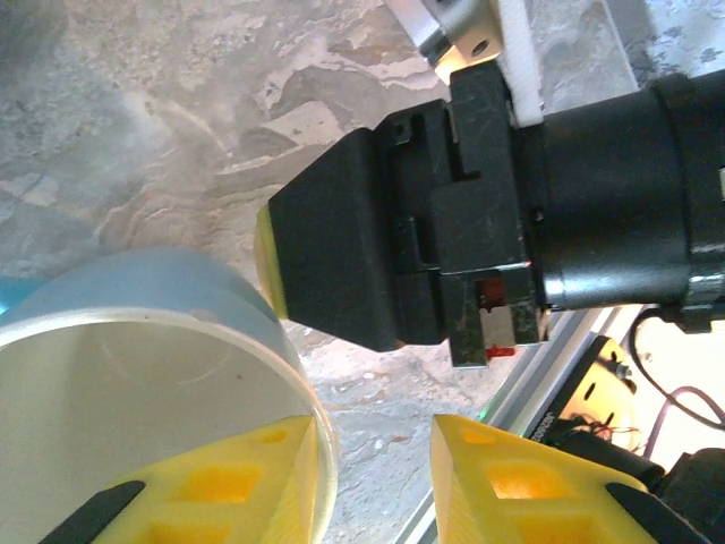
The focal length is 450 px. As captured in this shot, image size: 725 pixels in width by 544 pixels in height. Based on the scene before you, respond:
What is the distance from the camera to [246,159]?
192mm

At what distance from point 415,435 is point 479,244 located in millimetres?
193

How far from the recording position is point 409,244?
0.389 feet

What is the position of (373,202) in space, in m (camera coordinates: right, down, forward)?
(0.001, -0.018, 0.117)

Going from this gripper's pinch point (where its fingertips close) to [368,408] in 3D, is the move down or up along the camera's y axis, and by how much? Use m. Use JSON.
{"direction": "down", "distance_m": 0.038}

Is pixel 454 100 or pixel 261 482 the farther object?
pixel 454 100

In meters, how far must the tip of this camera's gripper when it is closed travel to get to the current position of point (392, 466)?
0.18

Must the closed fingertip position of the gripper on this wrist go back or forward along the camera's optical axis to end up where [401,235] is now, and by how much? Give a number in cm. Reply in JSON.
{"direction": "forward", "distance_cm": 2.7}

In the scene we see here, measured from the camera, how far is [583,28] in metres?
0.29

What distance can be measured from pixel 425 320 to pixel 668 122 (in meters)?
0.07

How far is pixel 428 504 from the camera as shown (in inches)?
10.64

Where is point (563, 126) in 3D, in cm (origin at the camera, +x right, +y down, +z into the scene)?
(4.8, -3.6, 10.8)

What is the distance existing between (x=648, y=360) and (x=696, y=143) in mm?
341

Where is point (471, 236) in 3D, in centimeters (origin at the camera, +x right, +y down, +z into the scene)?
(2.2, -0.8, 9.4)

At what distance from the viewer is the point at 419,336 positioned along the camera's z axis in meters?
0.12

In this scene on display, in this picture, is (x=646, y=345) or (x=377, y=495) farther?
(x=646, y=345)

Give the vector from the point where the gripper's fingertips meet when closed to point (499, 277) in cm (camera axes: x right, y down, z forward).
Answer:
(2.9, -3.4, 1.0)

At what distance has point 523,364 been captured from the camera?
0.30 metres

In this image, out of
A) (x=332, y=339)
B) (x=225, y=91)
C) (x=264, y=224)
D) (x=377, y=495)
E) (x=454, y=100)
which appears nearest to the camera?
(x=454, y=100)

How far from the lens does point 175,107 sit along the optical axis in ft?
0.58

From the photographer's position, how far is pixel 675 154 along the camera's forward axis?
0.10 m

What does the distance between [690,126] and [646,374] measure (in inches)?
13.49

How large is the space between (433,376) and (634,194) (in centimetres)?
18.0

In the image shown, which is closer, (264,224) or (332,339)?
(264,224)

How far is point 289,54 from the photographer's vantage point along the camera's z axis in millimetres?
196

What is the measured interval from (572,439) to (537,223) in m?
0.25

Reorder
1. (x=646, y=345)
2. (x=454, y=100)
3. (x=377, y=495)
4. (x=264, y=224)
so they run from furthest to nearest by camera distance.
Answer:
(x=646, y=345) → (x=377, y=495) → (x=264, y=224) → (x=454, y=100)
